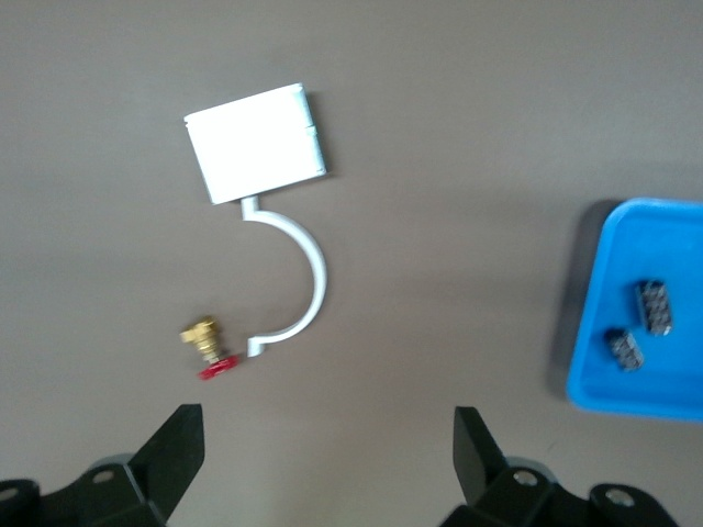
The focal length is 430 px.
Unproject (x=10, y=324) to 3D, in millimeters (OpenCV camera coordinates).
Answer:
(-459, 75, 562)

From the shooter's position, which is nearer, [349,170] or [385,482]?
[349,170]

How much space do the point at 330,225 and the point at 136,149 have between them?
9.69 inches

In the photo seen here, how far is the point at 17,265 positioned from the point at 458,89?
588 mm

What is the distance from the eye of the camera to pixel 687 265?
50.8 centimetres

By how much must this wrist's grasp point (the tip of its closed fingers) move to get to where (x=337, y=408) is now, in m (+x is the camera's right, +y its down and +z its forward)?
(-0.013, 0.128, 0.411)

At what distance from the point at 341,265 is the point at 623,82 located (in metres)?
0.376

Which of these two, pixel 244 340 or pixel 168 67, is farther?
pixel 244 340

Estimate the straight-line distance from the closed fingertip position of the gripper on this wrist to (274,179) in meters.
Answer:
0.350

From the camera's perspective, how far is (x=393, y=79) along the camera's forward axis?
47.3 cm

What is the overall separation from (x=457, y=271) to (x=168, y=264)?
1.183 feet

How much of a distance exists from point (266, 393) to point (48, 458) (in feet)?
1.128

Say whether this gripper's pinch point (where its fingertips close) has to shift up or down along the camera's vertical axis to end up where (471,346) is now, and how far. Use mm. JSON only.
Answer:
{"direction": "down", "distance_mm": 38}

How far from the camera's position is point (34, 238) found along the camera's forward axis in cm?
53.3

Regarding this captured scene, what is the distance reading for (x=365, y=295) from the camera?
0.534 meters

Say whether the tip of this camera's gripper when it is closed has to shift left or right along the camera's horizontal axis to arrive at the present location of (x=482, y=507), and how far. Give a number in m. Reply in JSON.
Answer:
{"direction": "right", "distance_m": 0.037}

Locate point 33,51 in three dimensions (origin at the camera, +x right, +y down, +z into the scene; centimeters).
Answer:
(-36.4, -24.6, 48.0)

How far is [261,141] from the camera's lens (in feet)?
1.498

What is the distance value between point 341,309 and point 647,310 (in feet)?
1.200

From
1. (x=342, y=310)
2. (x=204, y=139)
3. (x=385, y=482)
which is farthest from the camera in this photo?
(x=385, y=482)

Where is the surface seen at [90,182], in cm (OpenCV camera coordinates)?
(-32.1, -10.4, 51.3)

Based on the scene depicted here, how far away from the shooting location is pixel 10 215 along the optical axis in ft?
1.727

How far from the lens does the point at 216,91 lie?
48.3 centimetres

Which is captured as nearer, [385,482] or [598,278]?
[598,278]

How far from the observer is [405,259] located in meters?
0.521

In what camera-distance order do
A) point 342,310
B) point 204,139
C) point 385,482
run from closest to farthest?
point 204,139 < point 342,310 < point 385,482

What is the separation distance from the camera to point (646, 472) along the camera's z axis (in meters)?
0.581
